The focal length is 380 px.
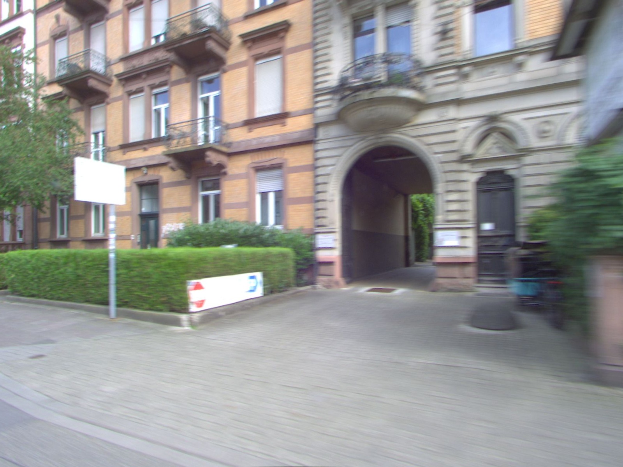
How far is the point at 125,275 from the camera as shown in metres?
7.40

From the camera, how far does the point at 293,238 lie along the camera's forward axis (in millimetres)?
11812

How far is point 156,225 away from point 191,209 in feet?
7.16

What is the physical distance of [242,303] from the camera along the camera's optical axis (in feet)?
26.6

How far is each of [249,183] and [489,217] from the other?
293 inches

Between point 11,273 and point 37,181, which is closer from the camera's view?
point 11,273

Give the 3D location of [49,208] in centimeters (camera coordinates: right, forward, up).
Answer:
(-1068, 1508, 98)

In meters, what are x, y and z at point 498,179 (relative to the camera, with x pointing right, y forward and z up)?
(4.80, 10.10, 1.34)

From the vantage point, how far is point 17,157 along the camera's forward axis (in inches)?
476

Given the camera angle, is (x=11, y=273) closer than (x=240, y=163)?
Yes

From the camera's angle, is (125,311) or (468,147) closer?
(125,311)

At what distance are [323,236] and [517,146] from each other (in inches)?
218

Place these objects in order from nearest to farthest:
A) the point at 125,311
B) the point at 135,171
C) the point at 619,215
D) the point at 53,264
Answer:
the point at 619,215, the point at 125,311, the point at 53,264, the point at 135,171

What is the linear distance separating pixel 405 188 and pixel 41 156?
53.2ft

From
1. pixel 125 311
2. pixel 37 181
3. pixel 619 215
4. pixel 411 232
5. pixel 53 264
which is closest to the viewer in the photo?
pixel 619 215

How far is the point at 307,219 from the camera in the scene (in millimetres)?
12086

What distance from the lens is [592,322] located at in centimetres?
486

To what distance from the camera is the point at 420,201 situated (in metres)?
29.0

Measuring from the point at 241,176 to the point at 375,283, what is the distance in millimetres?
5759

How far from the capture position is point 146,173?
15.1 metres

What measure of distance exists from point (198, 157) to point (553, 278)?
11.4 metres

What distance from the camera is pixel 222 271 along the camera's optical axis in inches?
300

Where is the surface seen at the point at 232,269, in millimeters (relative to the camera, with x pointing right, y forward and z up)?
(-1648, 7904, -715)
